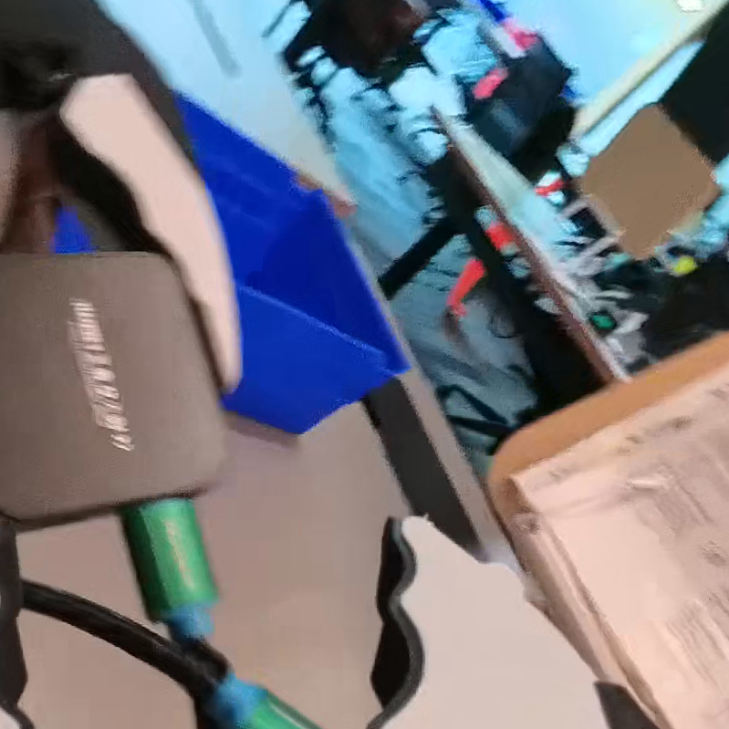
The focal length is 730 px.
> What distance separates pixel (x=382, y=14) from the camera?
About 378.7 cm.
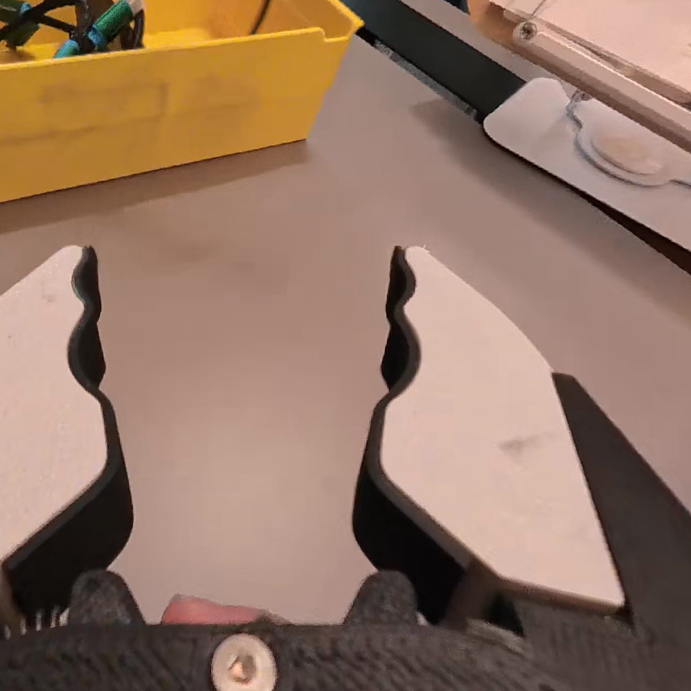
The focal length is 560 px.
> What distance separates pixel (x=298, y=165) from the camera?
About 42.3 cm.
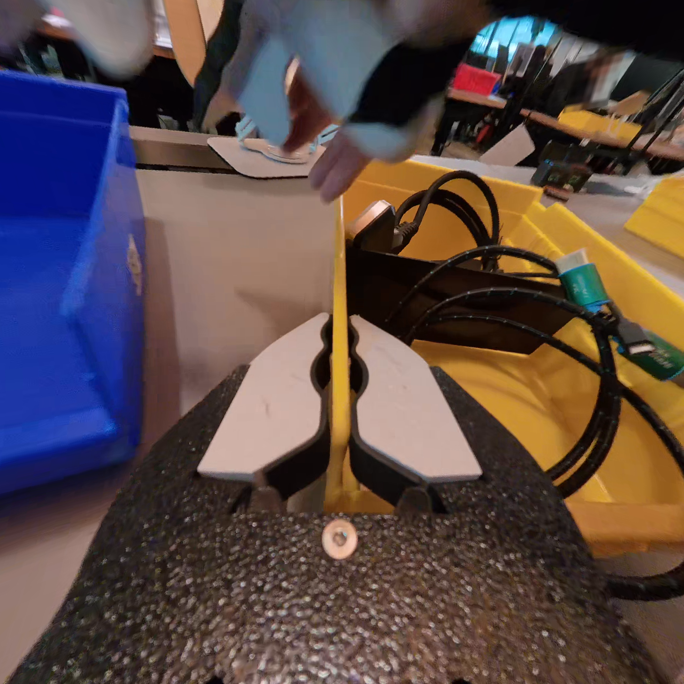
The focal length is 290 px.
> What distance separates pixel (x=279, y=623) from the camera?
About 4.0 cm.
